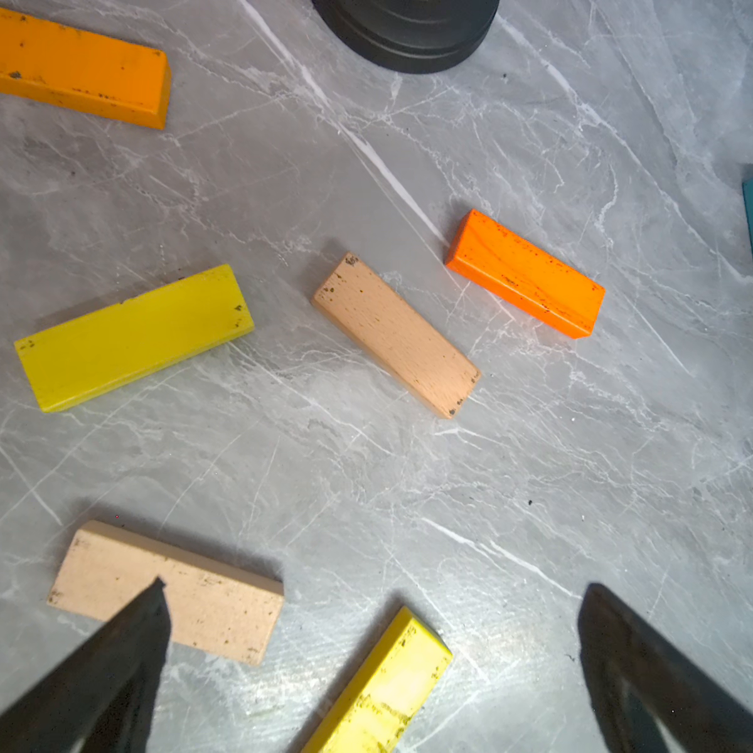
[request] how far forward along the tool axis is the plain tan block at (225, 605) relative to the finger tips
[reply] ~5.6cm
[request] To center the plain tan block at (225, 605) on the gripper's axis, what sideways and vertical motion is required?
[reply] Left: 6.5cm, then down: 7.7cm
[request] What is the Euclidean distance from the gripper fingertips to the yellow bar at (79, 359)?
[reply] ~15.5cm
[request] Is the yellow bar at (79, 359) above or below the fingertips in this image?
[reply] Above
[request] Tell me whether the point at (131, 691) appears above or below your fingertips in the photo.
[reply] Below
